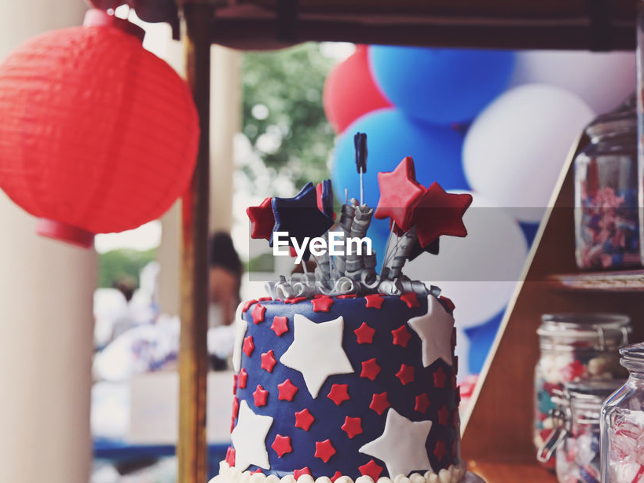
Operator: From this vantage point, how far off is the blue balloon located at 441,80?
(1) 1.07 m
(2) 1.86 m
(3) 0.36 m
(4) 0.62 m
Robot: (2)
